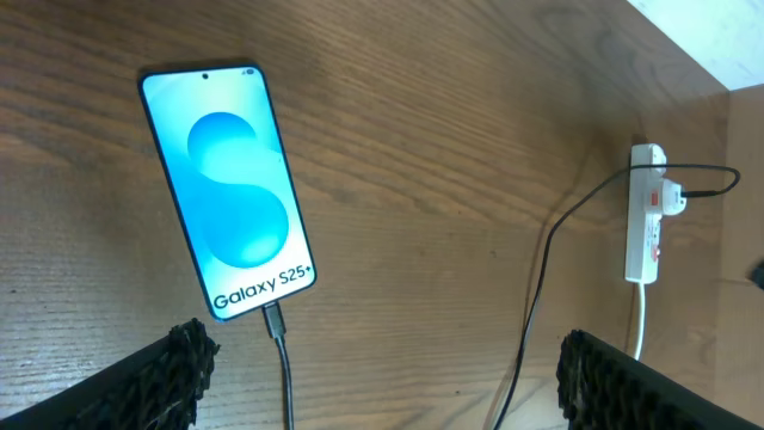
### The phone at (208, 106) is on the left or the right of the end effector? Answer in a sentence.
To grasp the phone at (208, 106), the jaws have to slide left.

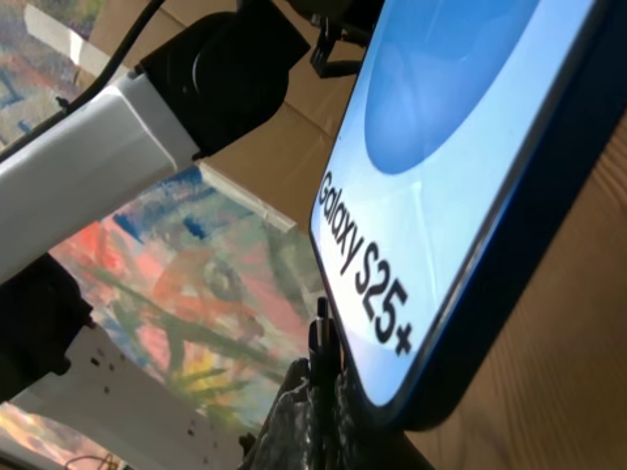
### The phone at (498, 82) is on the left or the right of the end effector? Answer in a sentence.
To grasp the phone at (498, 82), the jaws have to slide right.

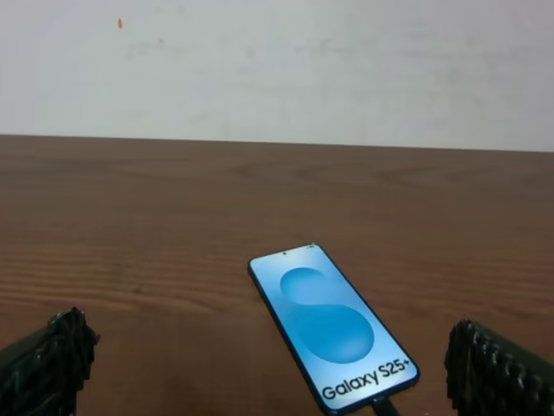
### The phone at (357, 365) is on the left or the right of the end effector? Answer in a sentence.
To grasp the phone at (357, 365), the jaws have to slide right.

